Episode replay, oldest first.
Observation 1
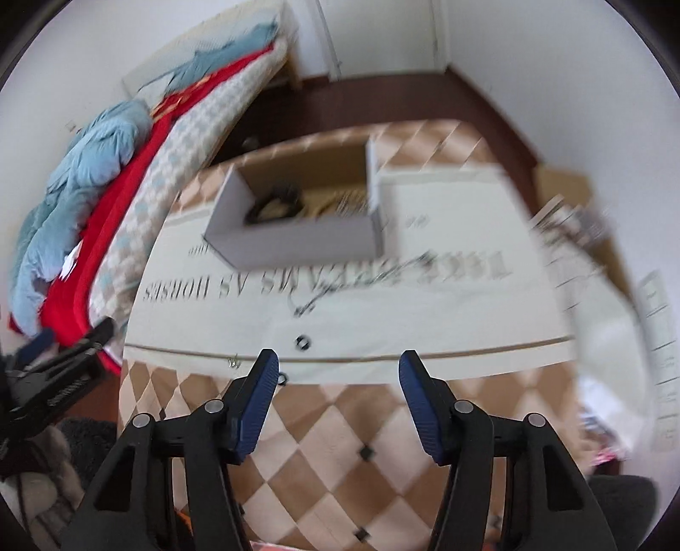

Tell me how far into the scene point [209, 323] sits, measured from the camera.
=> Approximately 277 mm.
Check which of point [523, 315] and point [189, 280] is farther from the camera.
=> That's point [189, 280].
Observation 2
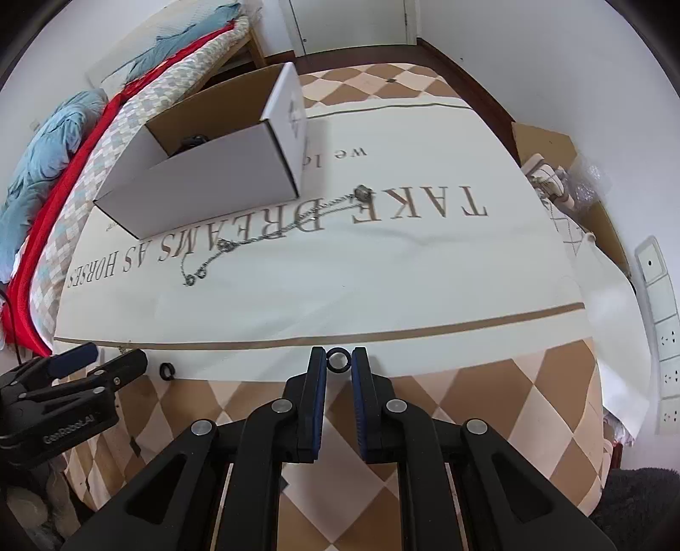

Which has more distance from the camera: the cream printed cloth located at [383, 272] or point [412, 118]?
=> Farther: point [412, 118]
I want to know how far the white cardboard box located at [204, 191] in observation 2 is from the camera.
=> Depth: 163 mm.
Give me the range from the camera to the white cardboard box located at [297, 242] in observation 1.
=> I'd estimate 246 mm.
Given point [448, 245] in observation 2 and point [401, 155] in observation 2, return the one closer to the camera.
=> It looks like point [448, 245] in observation 2 is nearer.
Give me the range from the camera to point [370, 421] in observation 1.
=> The depth is 199 mm.
